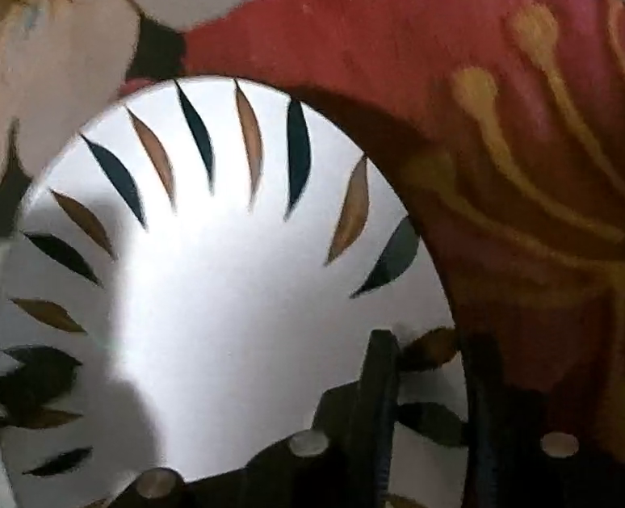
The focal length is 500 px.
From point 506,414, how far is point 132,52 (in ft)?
0.756

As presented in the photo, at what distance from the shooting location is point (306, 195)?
0.473 feet

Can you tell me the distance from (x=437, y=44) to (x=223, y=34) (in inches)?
3.76

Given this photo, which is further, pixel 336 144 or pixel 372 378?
pixel 336 144

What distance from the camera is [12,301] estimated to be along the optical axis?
0.184 m

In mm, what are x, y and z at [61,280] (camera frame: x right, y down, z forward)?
(-106, 12, 189)

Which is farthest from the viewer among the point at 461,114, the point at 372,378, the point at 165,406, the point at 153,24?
the point at 153,24

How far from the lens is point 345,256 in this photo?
137mm

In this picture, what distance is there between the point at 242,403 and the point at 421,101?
0.368 feet

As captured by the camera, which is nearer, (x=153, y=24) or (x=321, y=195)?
(x=321, y=195)

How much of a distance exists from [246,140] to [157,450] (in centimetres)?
11.2

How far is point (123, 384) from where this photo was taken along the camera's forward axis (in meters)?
0.176

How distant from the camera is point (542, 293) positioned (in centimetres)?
12.5

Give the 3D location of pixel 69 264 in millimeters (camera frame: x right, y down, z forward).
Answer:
(-102, 5, 189)

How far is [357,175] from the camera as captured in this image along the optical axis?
127 millimetres

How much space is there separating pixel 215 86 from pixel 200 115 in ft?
0.038

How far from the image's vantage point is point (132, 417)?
171 millimetres

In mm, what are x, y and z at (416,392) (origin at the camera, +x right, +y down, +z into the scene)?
(24, 33, 114)

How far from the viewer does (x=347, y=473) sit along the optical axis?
0.250 feet

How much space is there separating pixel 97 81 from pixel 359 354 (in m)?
0.197

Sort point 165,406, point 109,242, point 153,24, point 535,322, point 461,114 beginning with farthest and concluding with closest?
point 153,24 > point 109,242 > point 165,406 > point 461,114 > point 535,322

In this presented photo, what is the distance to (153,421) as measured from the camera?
167 mm

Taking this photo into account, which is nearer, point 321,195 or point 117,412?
point 321,195
